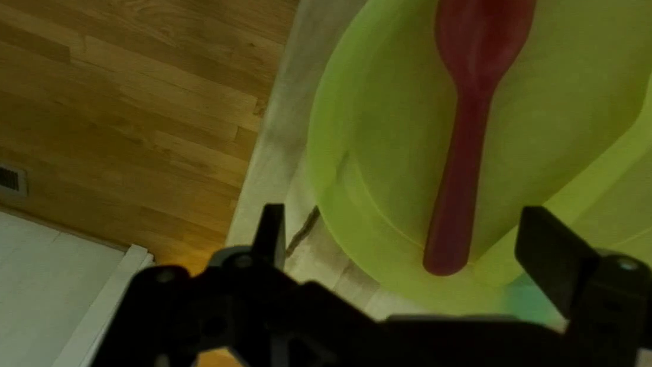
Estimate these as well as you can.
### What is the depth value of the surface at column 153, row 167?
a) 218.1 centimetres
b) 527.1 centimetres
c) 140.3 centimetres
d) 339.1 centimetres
c

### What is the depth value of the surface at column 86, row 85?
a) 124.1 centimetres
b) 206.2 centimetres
a

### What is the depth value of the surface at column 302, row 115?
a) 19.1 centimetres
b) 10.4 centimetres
a

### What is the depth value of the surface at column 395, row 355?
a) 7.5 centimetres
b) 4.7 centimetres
a

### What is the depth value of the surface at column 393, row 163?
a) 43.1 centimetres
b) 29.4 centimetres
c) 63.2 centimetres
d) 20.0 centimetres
d

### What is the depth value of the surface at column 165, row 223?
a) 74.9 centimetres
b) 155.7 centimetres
b

